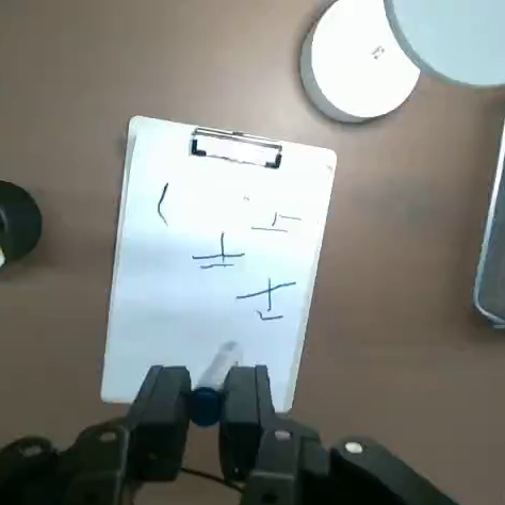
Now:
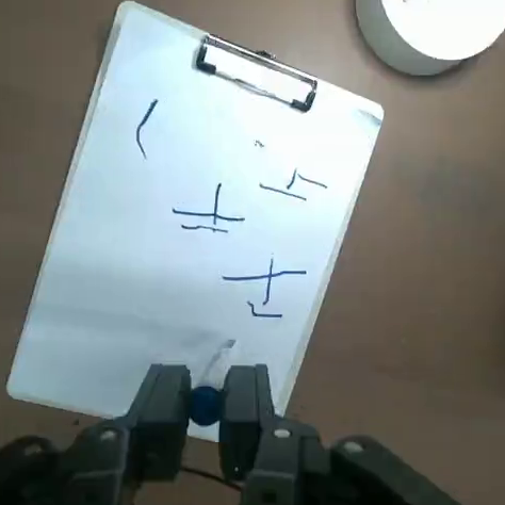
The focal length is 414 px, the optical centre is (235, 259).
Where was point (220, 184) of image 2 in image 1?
[223, 233]
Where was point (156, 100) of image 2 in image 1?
[167, 183]
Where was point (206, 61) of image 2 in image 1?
[198, 148]
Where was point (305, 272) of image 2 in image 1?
[295, 282]
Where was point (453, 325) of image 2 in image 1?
[414, 301]
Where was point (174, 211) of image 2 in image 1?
[193, 257]
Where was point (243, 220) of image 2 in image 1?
[243, 254]
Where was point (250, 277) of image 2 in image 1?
[255, 293]
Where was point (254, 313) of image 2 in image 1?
[262, 318]
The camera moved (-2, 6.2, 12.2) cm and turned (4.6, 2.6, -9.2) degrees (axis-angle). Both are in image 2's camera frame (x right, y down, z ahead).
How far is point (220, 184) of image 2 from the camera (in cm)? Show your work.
In image 1: (223, 233)
Lens distortion: small
Without the rotation = (223, 233) rotated by (-4.6, -2.6, 9.2) degrees = (206, 263)
Shift in y = 263 - 184 = 79 px
Pixels from centre = 263 - 259 = 4 px
Depth = (focal length × move down - pixels from centre × move ahead) / shift = (414 × 6.2 - 4 × 12.2) / 79 = (2566.8 - 48.8) / 79 = 2518 / 79 = 31.9 cm
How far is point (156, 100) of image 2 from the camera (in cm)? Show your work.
In image 1: (167, 183)
Lens distortion: small
Without the rotation = (167, 183) rotated by (-4.6, -2.6, 9.2) degrees = (159, 205)
Shift in y = 205 - 100 = 105 px
Pixels from centre = 205 - 259 = -54 px
Depth = (focal length × move down - pixels from centre × move ahead) / shift = (414 × 6.2 - (-54) × 12.2) / 105 = (2566.8 - (-658.8)) / 105 = 3225.6 / 105 = 30.7 cm
